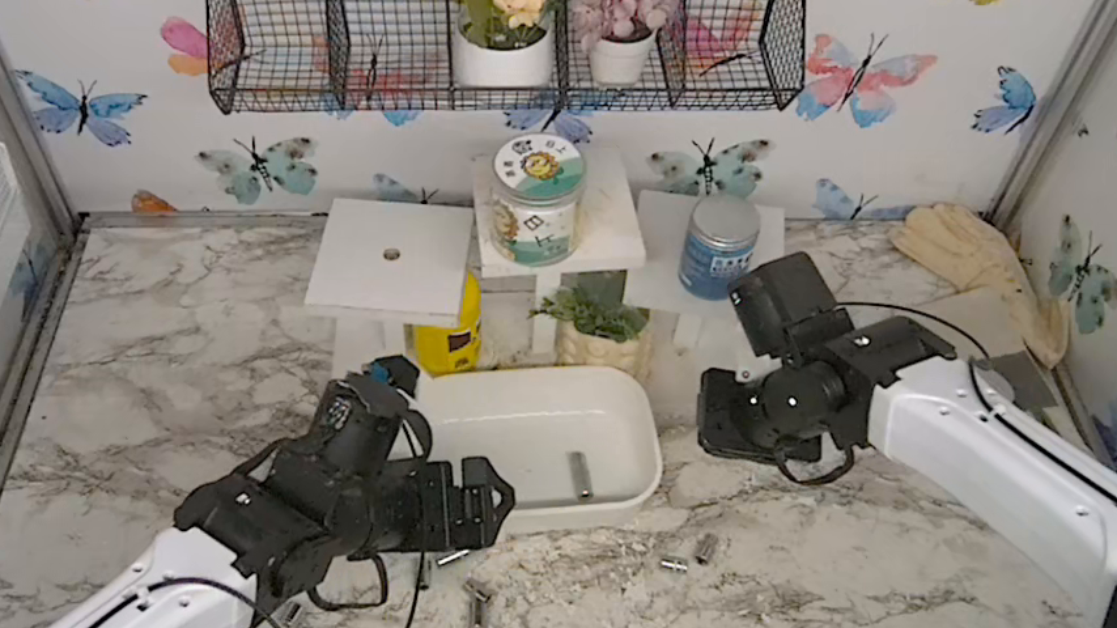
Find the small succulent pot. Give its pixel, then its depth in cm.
(590, 334), 99.5 cm
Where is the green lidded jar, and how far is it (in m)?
(536, 178), 0.829 m
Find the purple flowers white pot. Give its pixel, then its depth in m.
(618, 8), 0.912 m
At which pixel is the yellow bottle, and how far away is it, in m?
(457, 349), 1.024 m
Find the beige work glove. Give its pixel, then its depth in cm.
(959, 241), 120.5 cm
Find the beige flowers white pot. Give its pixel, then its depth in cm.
(504, 24), 84.4 cm
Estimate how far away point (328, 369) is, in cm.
108.5
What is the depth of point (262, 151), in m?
1.208
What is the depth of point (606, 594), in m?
0.930
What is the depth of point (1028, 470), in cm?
52.7
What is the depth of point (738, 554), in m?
0.959
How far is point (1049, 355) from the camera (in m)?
1.103
